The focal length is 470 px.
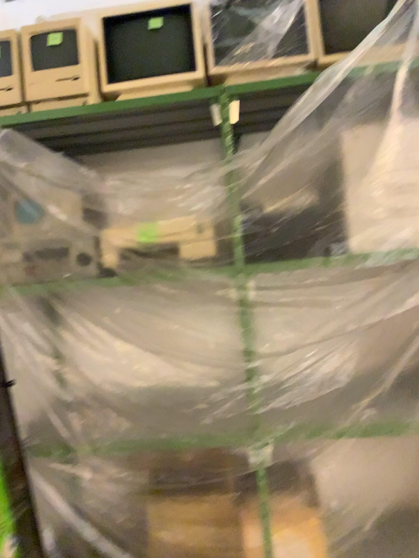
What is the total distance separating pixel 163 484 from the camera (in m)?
1.79

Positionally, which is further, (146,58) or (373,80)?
(146,58)

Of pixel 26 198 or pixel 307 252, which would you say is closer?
pixel 307 252

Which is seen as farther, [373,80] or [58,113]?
[58,113]

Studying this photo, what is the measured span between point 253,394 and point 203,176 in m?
0.83

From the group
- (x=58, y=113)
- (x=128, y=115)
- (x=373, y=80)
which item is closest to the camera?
(x=373, y=80)

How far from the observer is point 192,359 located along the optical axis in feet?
5.78

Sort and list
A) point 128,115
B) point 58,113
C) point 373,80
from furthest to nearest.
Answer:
point 128,115, point 58,113, point 373,80

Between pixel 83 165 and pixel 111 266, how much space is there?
0.57 m

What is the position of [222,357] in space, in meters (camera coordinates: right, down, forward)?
(0.05, 0.32, 1.73)

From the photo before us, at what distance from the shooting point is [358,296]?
65.6 inches

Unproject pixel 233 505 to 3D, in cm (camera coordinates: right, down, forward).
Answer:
(10, 89, 178)

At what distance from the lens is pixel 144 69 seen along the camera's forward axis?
1.87 m

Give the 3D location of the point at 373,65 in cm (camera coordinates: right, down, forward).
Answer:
(59, -74, 166)

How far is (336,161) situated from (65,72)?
107 cm

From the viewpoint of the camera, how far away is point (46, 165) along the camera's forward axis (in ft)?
5.71

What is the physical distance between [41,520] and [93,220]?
1.13 metres

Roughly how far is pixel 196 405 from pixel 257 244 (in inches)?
25.9

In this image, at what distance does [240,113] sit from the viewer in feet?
6.26

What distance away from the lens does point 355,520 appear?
1.71m

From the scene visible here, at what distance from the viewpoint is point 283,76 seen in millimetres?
1771

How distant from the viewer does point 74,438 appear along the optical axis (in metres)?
1.86

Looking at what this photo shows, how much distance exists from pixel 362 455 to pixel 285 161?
1.09 m
